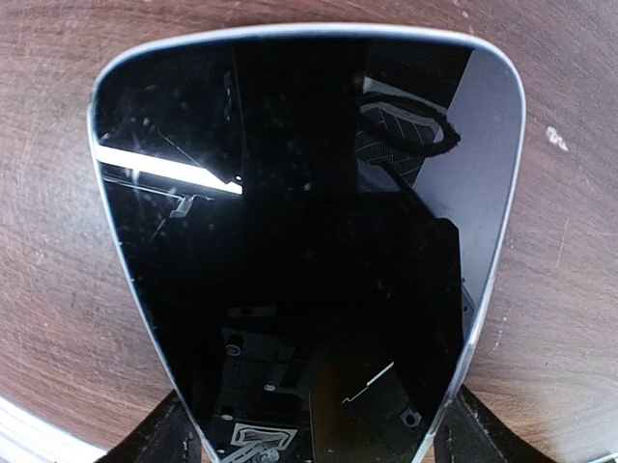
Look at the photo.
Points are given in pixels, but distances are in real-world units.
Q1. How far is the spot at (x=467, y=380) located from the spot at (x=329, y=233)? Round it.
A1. 0.08m.

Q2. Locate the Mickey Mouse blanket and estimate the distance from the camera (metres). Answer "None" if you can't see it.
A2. None

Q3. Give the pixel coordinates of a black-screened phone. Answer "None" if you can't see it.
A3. (x=309, y=222)

